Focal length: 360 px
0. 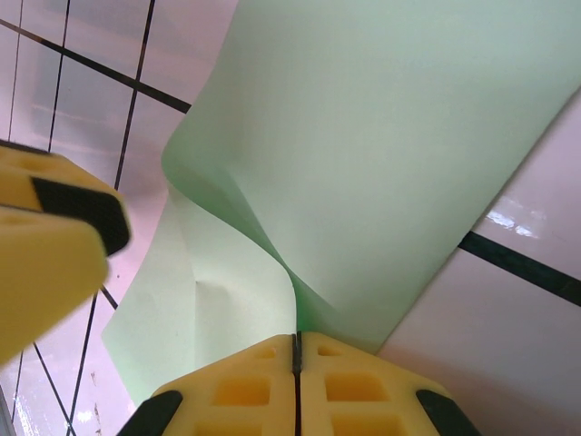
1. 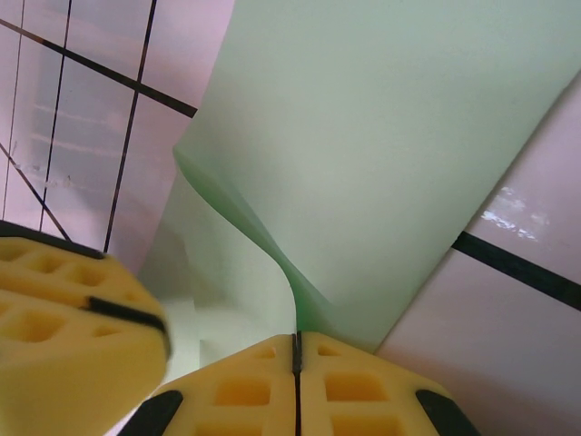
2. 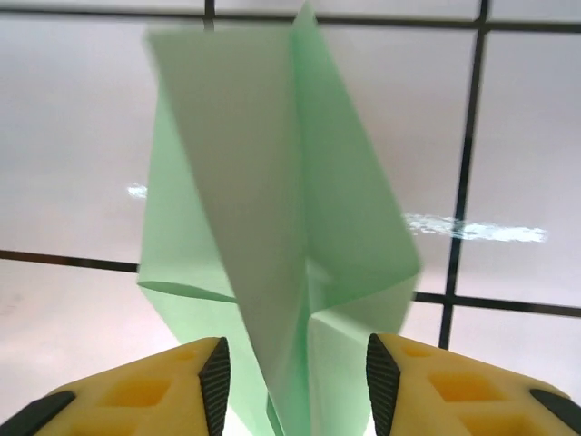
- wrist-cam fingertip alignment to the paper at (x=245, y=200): 0.019 m to the left, 0.020 m up.
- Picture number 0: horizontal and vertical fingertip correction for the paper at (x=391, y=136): 0.021 m to the right, 0.053 m up.
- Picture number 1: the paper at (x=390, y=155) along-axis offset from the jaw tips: 0.011 m.
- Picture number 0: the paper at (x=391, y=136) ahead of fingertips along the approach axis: 0.013 m.
